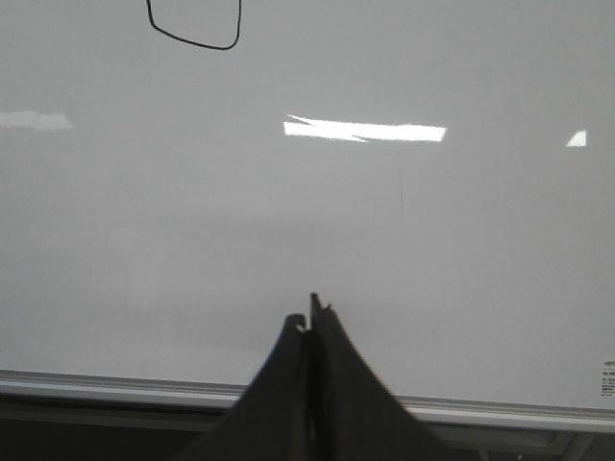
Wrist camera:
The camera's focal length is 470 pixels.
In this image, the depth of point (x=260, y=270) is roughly 34.7 centimeters.
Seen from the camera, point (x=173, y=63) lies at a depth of 34.2 centimeters.
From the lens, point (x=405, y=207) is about 34.1 centimeters away.
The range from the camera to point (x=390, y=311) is 35.0 centimeters.
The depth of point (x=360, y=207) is 34.2 centimeters.
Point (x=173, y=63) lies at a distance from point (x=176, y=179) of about 8.2 centimeters.
